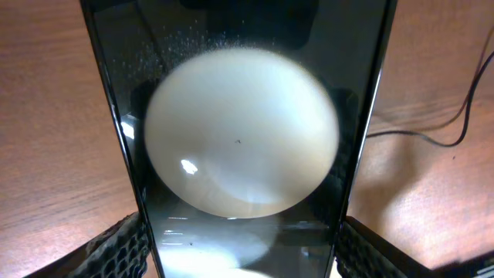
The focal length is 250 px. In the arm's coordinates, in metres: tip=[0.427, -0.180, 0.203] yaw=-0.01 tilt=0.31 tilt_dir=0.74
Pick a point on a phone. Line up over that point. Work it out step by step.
Phone: pixel (150, 34)
Where the gripper would land: (244, 227)
Error right in the picture ≈ -0.027 m
Error up in the picture ≈ 0.066 m
Picture right, in the arm's axes = (cos(yaw), sin(yaw)) = (cos(-0.01), sin(-0.01)) = (1.000, -0.010)
Picture up, in the arm's axes = (-sin(yaw), cos(yaw)) = (0.010, 1.000)
Move = error right × picture right + error up × picture up = -0.027 × (1.000, -0.010) + 0.066 × (0.010, 1.000) = (-0.026, 0.066) m
Goal = tip + move = (0.427, -0.180) + (-0.026, 0.066) = (0.401, -0.114) m
Distance to move = √((-0.026)² + 0.066²) = 0.071 m
Lined up before moving (within 0.02 m)? 0.071 ≥ 0.02, so no
